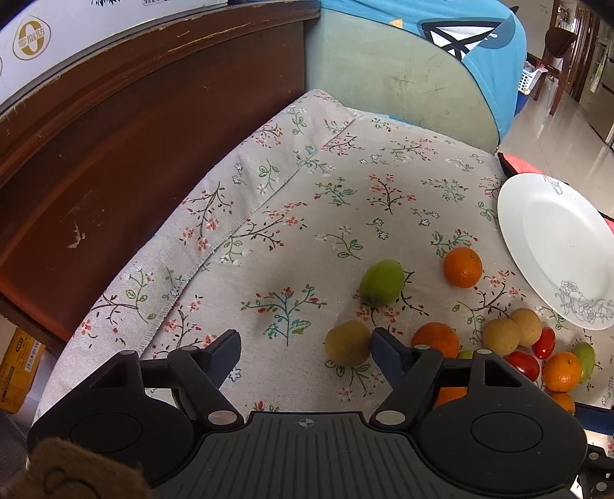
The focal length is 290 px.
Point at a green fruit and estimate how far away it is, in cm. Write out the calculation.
Location: (382, 283)
Edge pixels: (371, 306), (393, 260)
Size in pixels = √((393 − 371)² + (306 − 260)²) = 51 px
Actual size ≈ 3.5 cm
Distance from the camera = focal length × actual size / size in pixels = 290 × 3.5 / 51 = 19.9 cm
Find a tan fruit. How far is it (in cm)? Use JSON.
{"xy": [499, 333], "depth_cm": 16.0}
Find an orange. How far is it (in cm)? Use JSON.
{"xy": [463, 269], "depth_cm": 18.9}
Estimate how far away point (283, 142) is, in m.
0.287
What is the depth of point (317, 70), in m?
0.363
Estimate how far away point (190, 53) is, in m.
0.149
